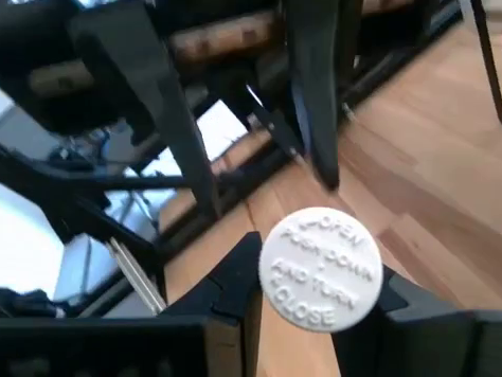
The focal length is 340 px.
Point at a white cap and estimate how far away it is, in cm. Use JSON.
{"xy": [320, 267], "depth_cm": 6.5}
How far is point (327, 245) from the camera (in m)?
0.066
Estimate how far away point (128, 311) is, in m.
0.594
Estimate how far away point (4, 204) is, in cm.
276.0
